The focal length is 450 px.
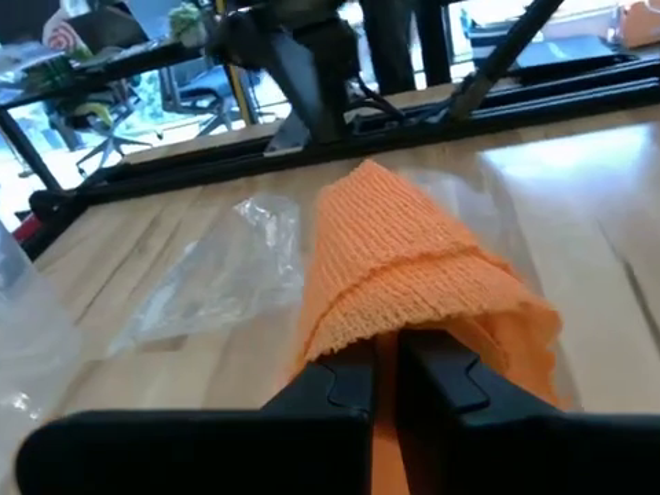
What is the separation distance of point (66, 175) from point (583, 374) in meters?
3.609

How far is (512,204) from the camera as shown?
371 mm

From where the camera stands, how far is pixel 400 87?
0.839 meters

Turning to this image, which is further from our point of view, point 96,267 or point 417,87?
point 417,87

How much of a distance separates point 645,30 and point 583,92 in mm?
2320

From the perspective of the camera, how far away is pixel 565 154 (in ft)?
1.332

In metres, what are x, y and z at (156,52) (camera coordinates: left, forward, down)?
(0.676, 1.721, -0.755)

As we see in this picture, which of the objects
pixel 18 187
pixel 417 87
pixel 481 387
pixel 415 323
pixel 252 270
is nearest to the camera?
pixel 481 387

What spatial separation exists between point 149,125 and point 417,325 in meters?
3.479

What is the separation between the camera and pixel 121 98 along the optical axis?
9.958 ft

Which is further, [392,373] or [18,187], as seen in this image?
[18,187]

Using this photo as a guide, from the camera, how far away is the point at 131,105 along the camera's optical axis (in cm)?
310.0

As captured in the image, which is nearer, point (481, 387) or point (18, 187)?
point (481, 387)

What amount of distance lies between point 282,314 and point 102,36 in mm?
2149

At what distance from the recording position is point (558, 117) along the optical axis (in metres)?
0.454

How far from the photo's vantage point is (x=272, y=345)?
31.9 centimetres

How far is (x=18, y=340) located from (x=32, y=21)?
11.837 ft

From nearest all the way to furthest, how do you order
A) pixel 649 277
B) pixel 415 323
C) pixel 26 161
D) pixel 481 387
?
1. pixel 481 387
2. pixel 415 323
3. pixel 649 277
4. pixel 26 161

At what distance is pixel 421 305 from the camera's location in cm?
8.8

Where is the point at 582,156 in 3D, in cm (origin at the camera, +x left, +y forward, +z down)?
(-22.6, 39.7, -8.2)

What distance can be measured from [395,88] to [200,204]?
1.591 ft

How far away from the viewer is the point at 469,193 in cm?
39.9

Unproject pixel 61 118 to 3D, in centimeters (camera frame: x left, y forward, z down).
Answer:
(188.9, 310.4, -90.2)
